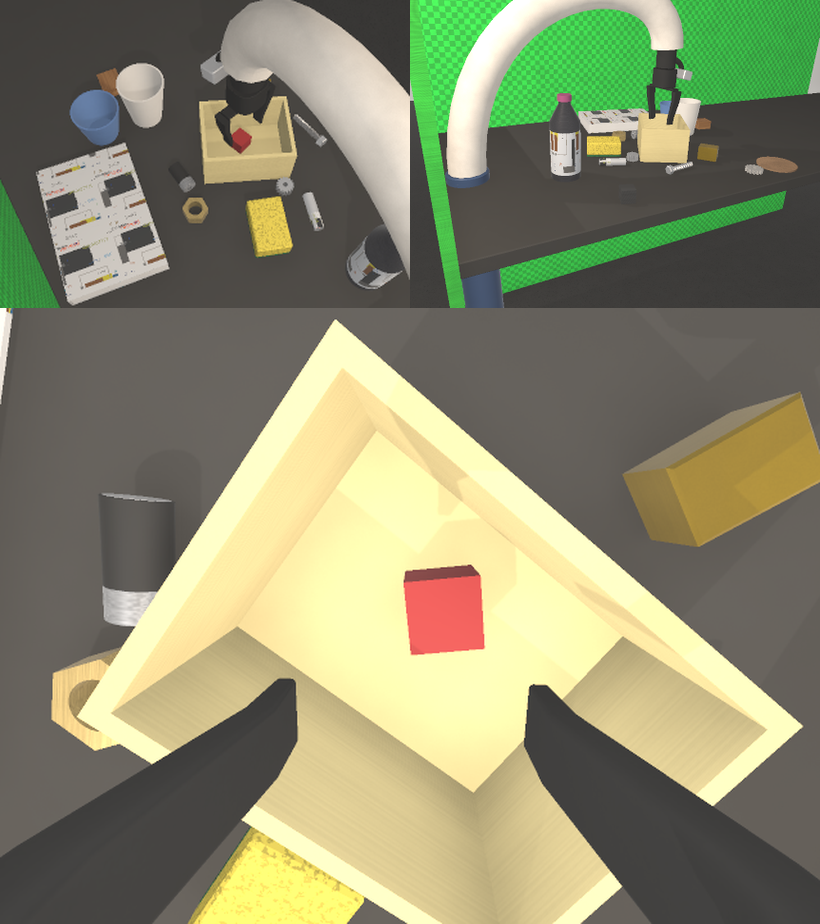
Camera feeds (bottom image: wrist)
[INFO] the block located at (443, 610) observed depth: 16 centimeters
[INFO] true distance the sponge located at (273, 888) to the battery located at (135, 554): 15 centimeters
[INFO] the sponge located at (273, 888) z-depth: 19 centimeters
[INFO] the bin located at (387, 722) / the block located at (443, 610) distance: 7 centimeters
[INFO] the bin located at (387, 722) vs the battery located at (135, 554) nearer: The battery
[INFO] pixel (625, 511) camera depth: 18 centimeters
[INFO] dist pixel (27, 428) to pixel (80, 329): 5 centimeters
